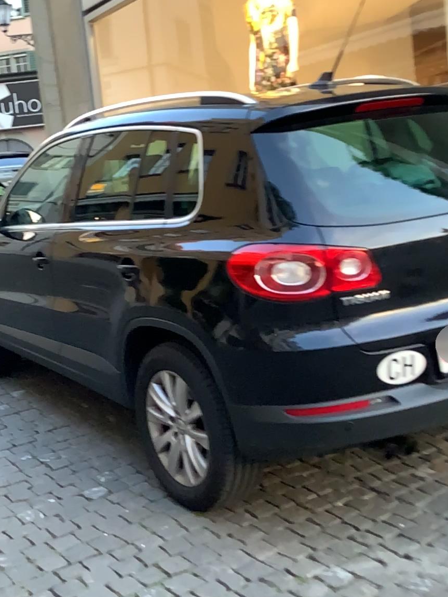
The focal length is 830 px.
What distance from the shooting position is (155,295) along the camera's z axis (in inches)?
131

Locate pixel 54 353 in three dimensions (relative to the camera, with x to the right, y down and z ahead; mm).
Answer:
(-906, 297, 4382)

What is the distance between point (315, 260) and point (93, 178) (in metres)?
1.51

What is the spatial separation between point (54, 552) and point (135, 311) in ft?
3.29

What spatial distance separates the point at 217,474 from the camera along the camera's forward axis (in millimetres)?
3236

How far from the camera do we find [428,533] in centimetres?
306

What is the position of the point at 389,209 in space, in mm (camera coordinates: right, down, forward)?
(577, -311, 2923)

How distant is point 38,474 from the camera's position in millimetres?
3756

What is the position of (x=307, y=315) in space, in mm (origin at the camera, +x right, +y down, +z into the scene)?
(286, 56, 2881)

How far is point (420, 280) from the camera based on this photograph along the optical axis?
9.75ft

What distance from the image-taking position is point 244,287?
288 centimetres

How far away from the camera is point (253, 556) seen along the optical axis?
9.64ft

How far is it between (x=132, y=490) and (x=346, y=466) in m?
0.92

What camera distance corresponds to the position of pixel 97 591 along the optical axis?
9.00ft

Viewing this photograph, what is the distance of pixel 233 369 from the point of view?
2947 mm
